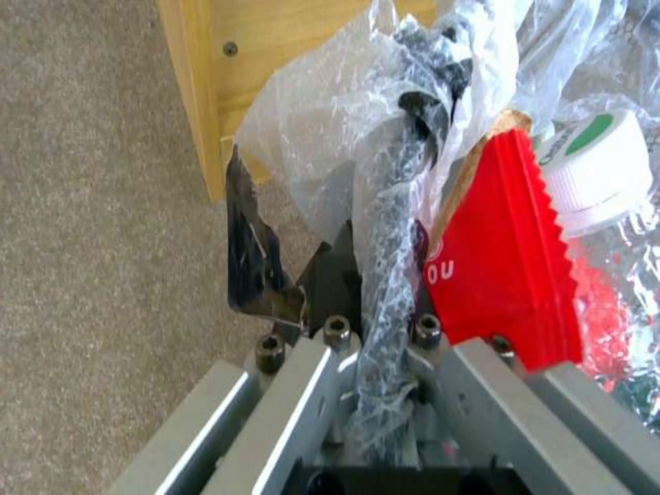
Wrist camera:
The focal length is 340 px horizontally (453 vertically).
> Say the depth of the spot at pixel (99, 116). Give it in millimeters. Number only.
355
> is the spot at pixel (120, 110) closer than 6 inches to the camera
No
